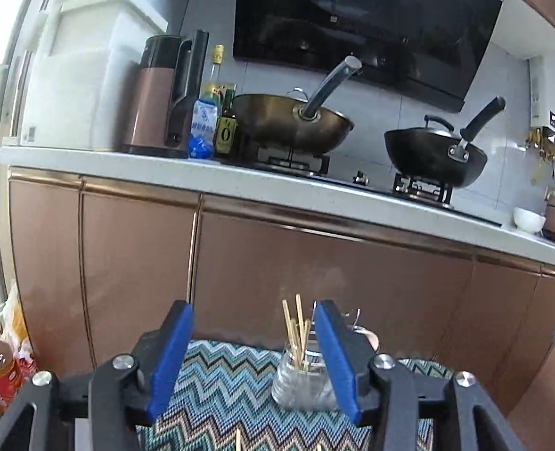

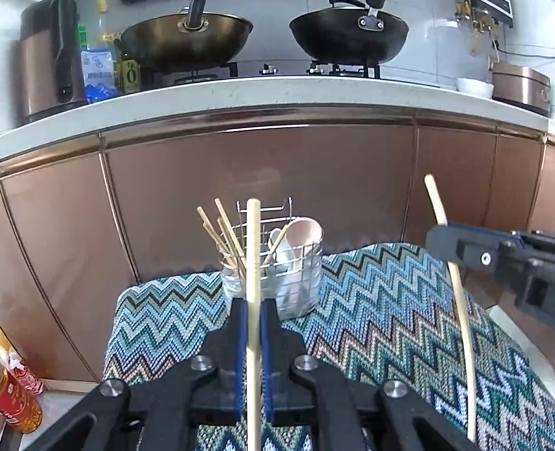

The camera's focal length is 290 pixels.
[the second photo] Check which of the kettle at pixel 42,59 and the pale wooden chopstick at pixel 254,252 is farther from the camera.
The kettle.
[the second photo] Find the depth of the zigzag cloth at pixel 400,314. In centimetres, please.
40.9 centimeters.
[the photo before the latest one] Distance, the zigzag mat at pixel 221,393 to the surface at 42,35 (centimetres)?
85.2 centimeters.
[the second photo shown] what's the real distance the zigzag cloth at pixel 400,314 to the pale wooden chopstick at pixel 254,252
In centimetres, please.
36.8 centimeters.
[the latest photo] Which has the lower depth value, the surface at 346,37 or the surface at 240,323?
The surface at 240,323.
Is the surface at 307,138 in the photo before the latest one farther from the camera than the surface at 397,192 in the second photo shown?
Yes.
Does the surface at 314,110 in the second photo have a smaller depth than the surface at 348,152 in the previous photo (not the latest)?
Yes.
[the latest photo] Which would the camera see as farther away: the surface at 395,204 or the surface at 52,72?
The surface at 395,204.
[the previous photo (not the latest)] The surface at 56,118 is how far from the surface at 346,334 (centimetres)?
64.5 centimeters.
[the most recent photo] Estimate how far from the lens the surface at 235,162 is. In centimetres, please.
45.6 centimeters.
